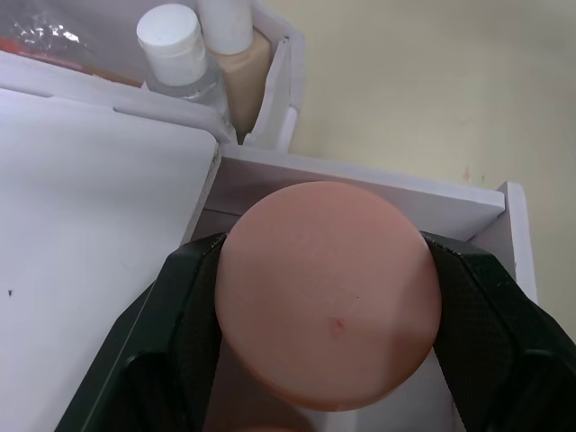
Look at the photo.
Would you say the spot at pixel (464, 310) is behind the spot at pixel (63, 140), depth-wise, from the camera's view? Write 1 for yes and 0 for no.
0

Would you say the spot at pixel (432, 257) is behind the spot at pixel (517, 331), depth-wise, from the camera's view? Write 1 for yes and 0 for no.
1

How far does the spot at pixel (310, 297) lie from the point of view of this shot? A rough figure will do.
Roughly 8 cm

